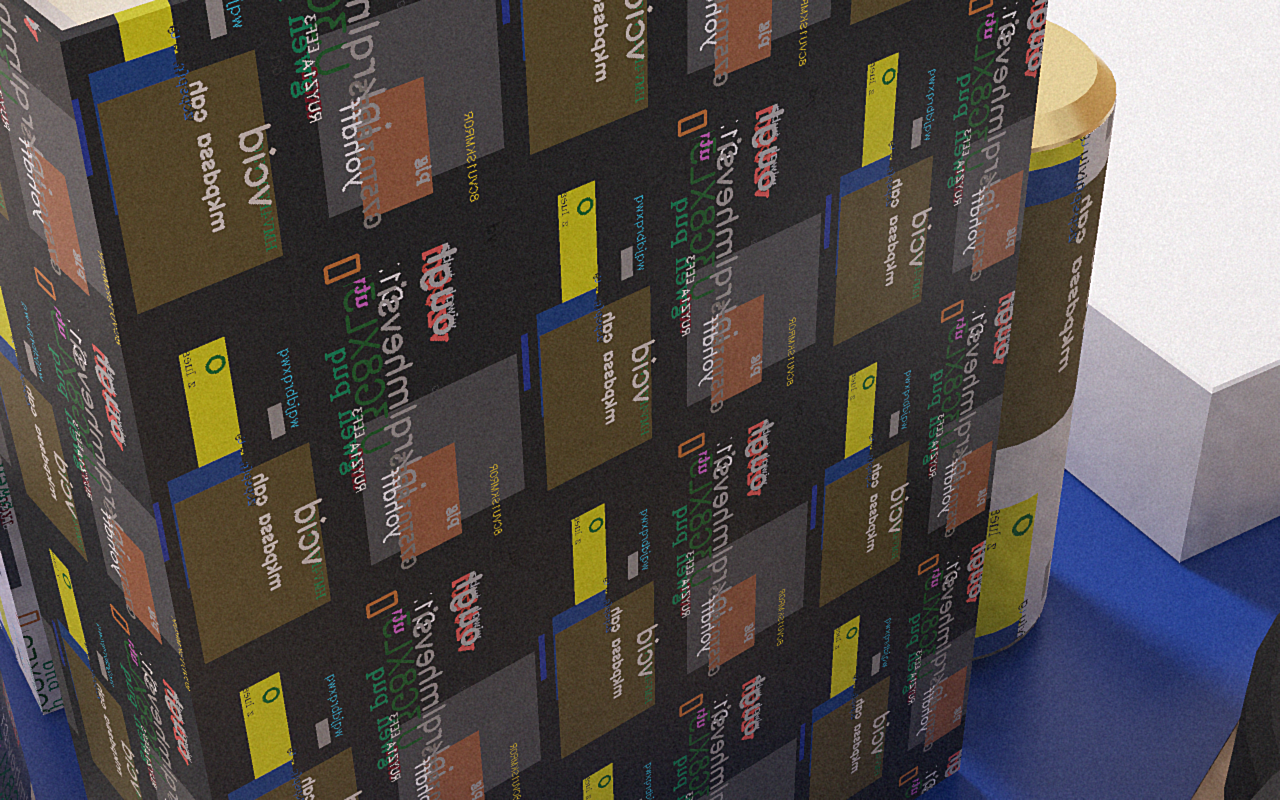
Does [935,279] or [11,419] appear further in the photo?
[935,279]

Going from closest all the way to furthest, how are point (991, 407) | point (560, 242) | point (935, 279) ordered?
point (560, 242) < point (935, 279) < point (991, 407)

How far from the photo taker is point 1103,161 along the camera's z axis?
1.272 feet

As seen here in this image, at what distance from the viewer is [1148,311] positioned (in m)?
0.470

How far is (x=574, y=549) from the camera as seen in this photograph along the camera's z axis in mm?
313

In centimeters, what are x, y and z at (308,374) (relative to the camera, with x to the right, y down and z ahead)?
(-4.2, -0.3, 26.2)

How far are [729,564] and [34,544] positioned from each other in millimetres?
109

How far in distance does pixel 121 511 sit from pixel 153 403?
2.5 centimetres

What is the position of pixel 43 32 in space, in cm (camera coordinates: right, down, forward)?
(-6.3, -3.9, 22.1)

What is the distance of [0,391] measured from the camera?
0.293m

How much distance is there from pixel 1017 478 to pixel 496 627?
14.7cm

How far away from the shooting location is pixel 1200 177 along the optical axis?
515 millimetres

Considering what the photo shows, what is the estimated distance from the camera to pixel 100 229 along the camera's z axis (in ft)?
0.762

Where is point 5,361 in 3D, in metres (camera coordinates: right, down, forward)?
(-0.086, -0.005, 0.284)

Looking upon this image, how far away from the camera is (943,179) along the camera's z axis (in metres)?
0.327

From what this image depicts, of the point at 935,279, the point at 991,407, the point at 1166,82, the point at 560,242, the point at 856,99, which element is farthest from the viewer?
the point at 1166,82

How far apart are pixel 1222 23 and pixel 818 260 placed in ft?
1.007

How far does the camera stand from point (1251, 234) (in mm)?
495

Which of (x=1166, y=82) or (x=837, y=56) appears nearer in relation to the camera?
(x=837, y=56)

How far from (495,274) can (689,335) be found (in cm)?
4.1

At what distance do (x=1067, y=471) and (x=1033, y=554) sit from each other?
0.071 metres

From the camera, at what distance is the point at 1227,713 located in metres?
0.439
